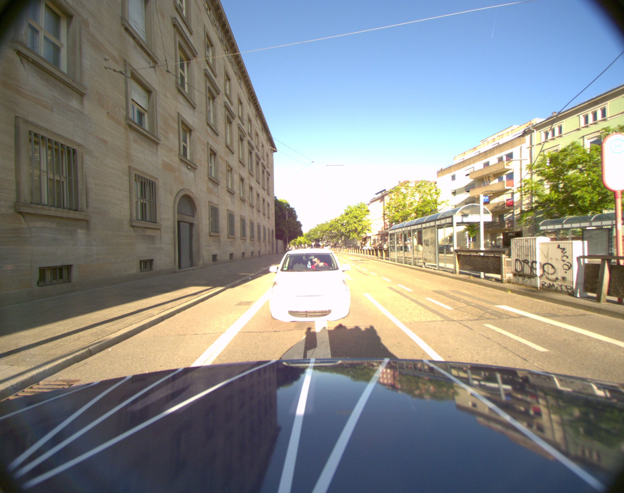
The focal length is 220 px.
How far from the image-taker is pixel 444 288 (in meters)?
7.81

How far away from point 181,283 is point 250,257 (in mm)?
15951

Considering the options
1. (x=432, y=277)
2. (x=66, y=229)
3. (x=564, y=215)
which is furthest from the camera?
(x=564, y=215)

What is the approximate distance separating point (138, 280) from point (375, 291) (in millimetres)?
9629

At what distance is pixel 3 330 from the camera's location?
423 centimetres

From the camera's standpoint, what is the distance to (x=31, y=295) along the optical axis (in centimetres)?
577

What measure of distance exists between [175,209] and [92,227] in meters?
4.59

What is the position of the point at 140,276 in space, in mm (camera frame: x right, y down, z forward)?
(-7373, 1178, 9384)

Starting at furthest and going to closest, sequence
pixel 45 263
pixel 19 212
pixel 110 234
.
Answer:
1. pixel 110 234
2. pixel 45 263
3. pixel 19 212

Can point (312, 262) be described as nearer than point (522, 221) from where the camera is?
Yes

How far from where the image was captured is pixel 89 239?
7281 millimetres

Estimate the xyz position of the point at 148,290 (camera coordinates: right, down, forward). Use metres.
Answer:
(-6.05, 1.51, 8.03)

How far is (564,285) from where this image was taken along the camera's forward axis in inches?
214

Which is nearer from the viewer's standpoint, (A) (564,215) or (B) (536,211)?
(A) (564,215)

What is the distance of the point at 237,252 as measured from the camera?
21.1 metres

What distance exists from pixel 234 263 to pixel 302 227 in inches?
2033

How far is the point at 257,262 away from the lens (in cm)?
2133

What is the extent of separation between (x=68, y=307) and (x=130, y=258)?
344cm

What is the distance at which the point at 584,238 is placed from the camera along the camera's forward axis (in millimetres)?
14258

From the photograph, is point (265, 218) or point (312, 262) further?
point (265, 218)

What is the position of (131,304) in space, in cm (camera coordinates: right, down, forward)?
(-516, 157, 622)

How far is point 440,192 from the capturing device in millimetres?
41156

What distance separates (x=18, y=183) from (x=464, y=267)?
46.8 feet
